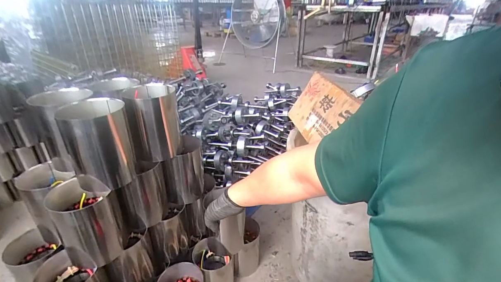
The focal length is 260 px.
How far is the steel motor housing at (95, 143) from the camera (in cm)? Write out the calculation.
Edge pixels: (92, 97), (112, 189)
True size: about 20.0 cm
Size in the image = sqrt((112 - 92)^2 + (189 - 97)^2) = 94 px
Distance = focal length * true size / size in the image = 260 * 20.0 / 94 = 55.3 cm
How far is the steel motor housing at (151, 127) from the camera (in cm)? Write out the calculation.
Edge pixels: (145, 83), (165, 160)
True size: about 20.0 cm
Size in the image = sqrt((165 - 145)^2 + (160 - 83)^2) = 80 px
Distance = focal length * true size / size in the image = 260 * 20.0 / 80 = 65.0 cm
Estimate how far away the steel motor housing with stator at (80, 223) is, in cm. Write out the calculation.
Edge pixels: (68, 179), (110, 262)
True size: about 20.3 cm
Size in the image = sqrt((110 - 68)^2 + (262 - 179)^2) = 93 px
Distance = focal length * true size / size in the image = 260 * 20.3 / 93 = 56.8 cm
